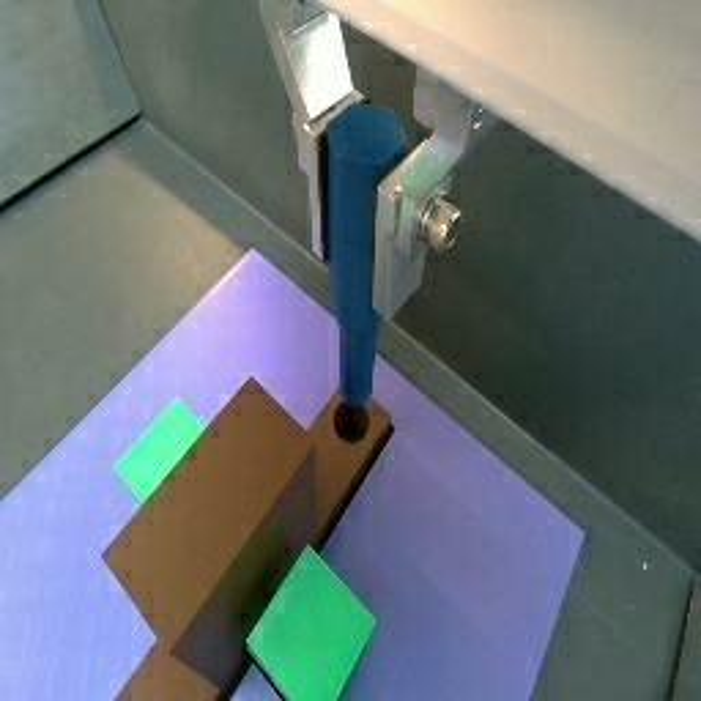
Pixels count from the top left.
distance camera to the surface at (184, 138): 40.4 centimetres
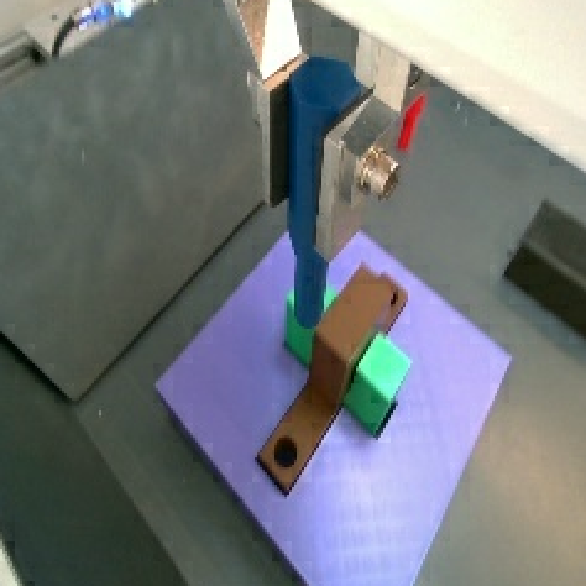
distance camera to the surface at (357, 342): 26.9 centimetres
